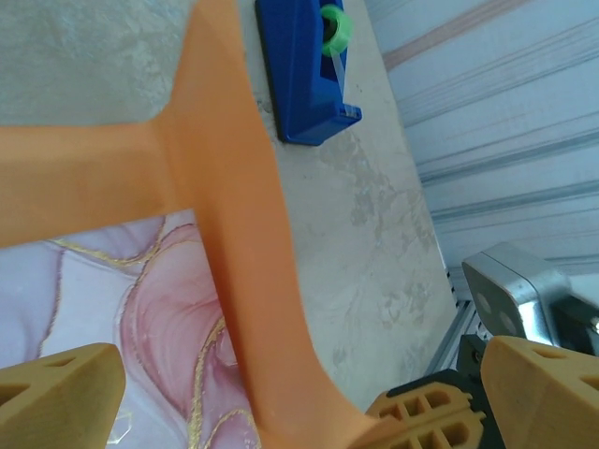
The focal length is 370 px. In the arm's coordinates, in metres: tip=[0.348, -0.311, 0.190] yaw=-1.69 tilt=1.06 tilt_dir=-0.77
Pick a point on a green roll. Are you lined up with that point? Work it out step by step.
Green roll: pixel (334, 28)
Going straight down, the gripper lands at: (128, 347)
Gap right in the picture: about 0.144 m
Gap up in the picture: about 0.278 m
Picture right, in the arm's axes = (cos(yaw), sin(yaw)) = (cos(-1.69), sin(-1.69)) = (-0.119, -0.993)
Picture up, in the arm's axes = (-sin(yaw), cos(yaw)) = (0.993, -0.119)
Move = gap right * picture right + gap up * picture up = 0.144 * (-0.119, -0.993) + 0.278 * (0.993, -0.119) = (0.259, -0.176) m
New position = tip + move = (0.348, -0.311) + (0.259, -0.176) = (0.607, -0.487) m
Length of the move = sqrt(0.259^2 + (-0.176)^2) = 0.313 m
Lined up (within 0.02 m)? 0.313 >= 0.02, so no
